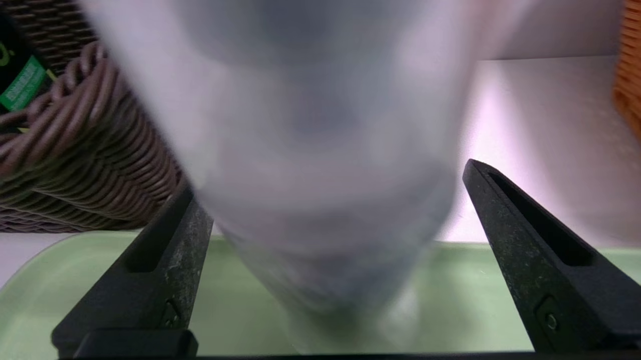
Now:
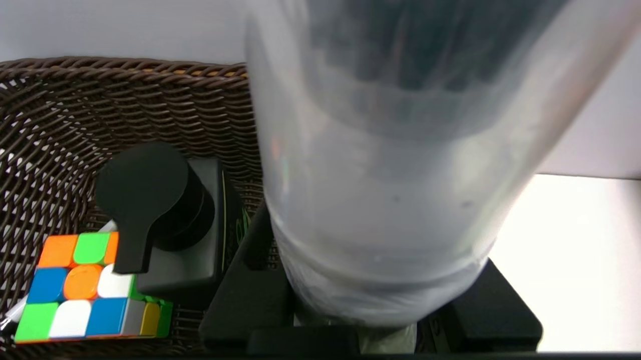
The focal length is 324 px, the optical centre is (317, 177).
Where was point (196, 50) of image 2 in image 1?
out of view
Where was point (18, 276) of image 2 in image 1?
out of view
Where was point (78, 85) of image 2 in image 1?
out of view
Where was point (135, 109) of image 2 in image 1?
out of view
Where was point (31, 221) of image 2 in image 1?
out of view
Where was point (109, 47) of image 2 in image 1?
out of view
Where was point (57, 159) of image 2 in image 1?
out of view
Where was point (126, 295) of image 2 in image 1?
out of view
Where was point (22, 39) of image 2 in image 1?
out of view
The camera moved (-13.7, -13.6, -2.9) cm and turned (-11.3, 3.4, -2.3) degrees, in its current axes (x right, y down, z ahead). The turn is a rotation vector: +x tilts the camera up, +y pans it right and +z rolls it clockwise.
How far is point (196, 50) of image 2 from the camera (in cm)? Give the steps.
Same point in image 1: out of view, so can't triangulate
Depth ≈ 19.2 cm
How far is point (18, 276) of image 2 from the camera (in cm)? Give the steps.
Same point in image 1: out of view, so can't triangulate
Depth ≈ 21.2 cm
